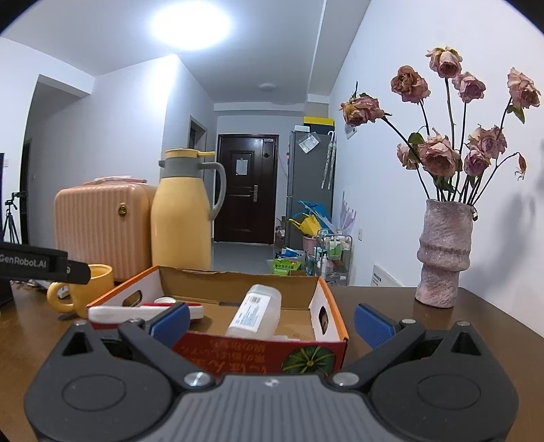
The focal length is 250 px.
Q: What distance separates the spot at pixel column 108, row 318 from the camera (metres)? Round it.
A: 0.2m
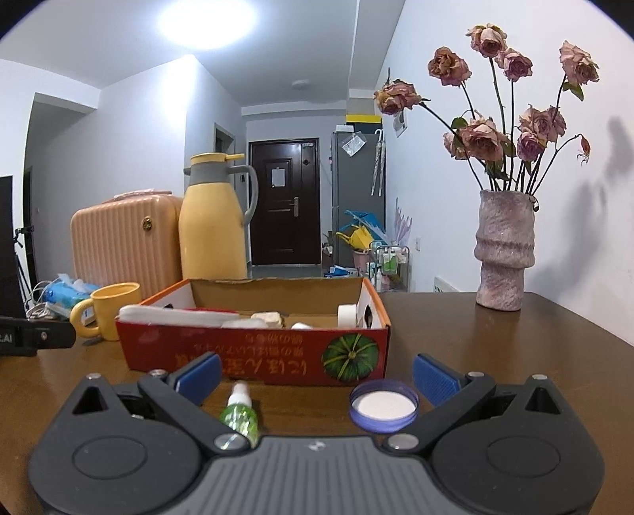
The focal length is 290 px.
Q: What distance separates the spot at pixel column 319, row 135 from the camera (metres)? Round it.
A: 4.4m
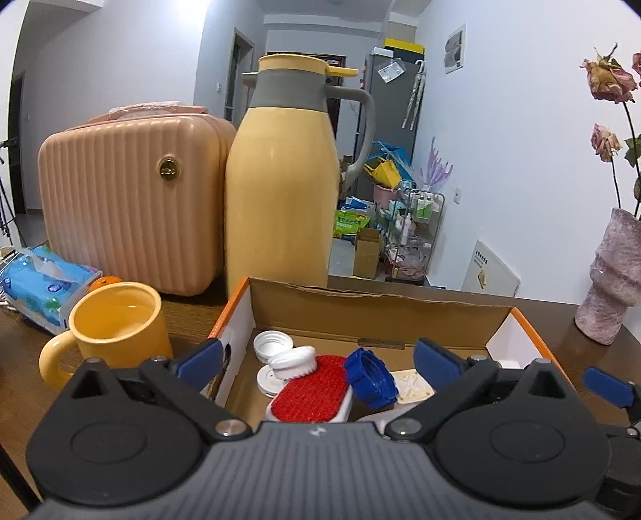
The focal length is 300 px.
Q: What distance separates the spot at pixel column 291, row 220 from the camera (metres)? Round it.
A: 0.3m
